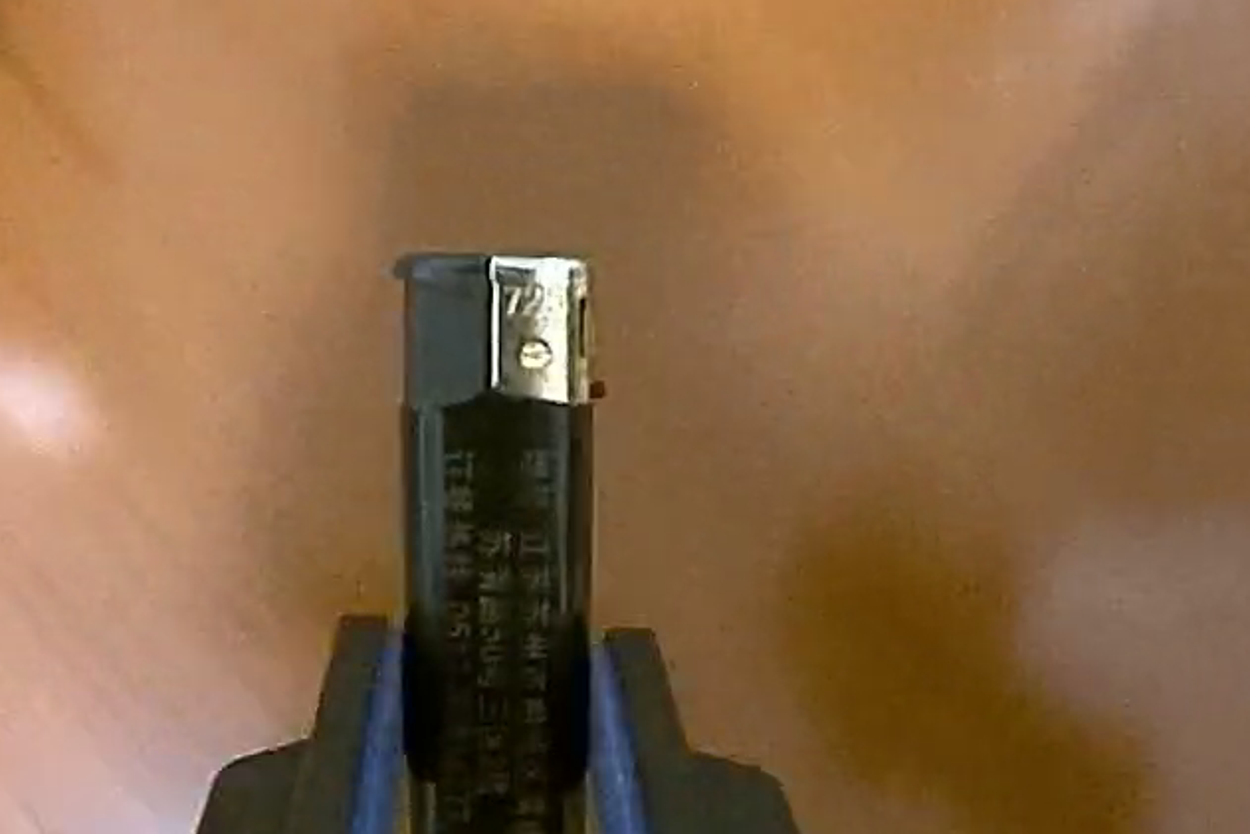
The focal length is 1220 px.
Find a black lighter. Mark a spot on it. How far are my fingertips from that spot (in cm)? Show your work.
Where the fingertips would meet: pixel (464, 664), depth ≈ 13.1 cm
Black lighter: pixel (492, 579), depth ≈ 12.0 cm
Ahead = object depth - fingertip depth = 12.0 - 13.1 = -1.1 cm
Right of the fingertips ≈ 0.3 cm
Down from the fingertips ≈ -1.2 cm
Total distance = sqrt(ahead^2 + right^2 + down^2) = sqrt((-1.1)^2 + 0.3^2 + (-1.2)^2) = 1.7 cm
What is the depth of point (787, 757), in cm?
20.8
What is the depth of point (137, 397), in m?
0.216
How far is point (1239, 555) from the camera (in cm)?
22.1
